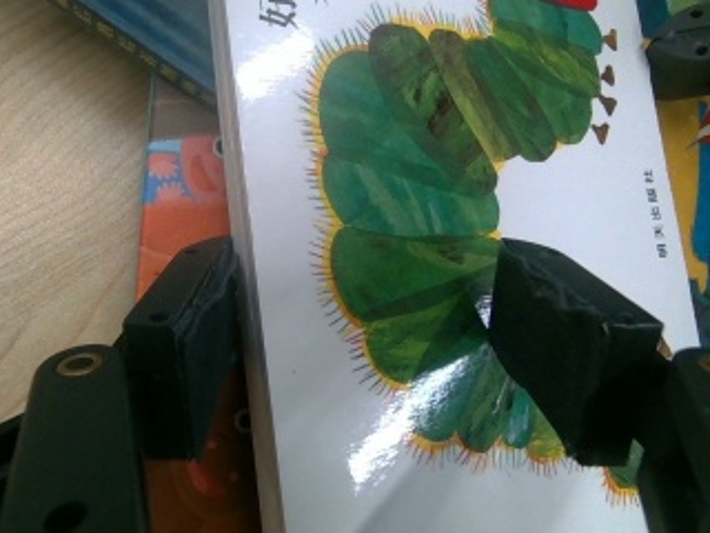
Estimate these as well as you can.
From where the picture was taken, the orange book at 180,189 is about 0.103 metres away.
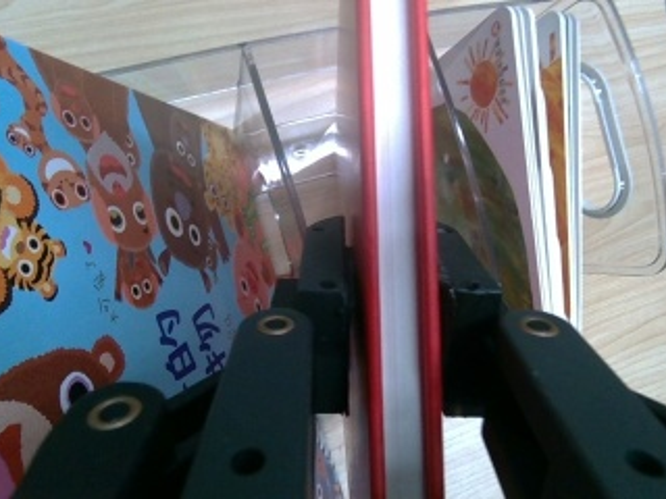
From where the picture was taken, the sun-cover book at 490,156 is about 0.220 metres away.
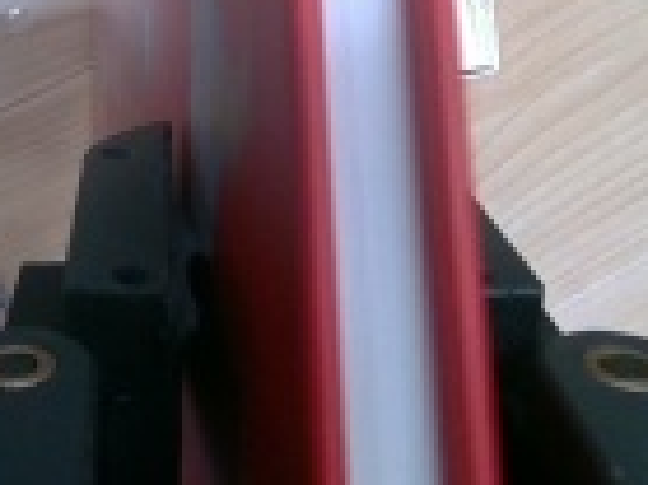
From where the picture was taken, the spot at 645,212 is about 0.421 metres away.
